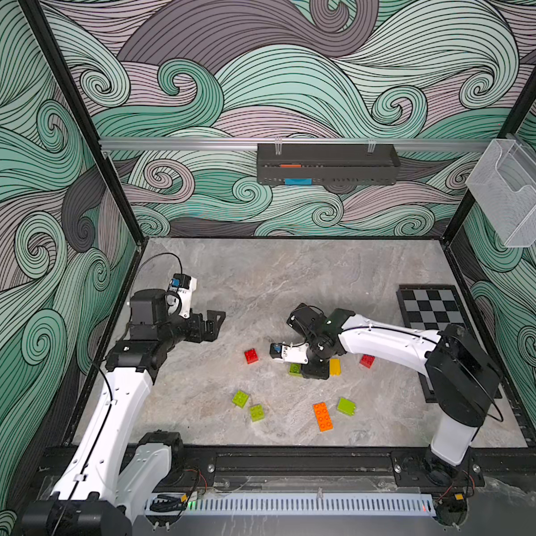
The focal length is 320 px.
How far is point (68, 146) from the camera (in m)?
0.87
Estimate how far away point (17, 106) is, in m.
0.70
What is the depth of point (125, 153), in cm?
101.2
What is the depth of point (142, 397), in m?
0.51
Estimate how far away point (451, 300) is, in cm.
100.9
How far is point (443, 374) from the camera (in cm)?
45.6
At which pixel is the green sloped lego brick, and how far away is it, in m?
(345, 405), 0.835 m
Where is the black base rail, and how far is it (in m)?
(289, 469), 0.760 m
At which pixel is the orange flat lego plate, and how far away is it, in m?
(324, 420), 0.812 m
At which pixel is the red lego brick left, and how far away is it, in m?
(251, 356), 0.911 m
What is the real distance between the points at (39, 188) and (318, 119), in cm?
73.8
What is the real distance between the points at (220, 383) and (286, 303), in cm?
31.6
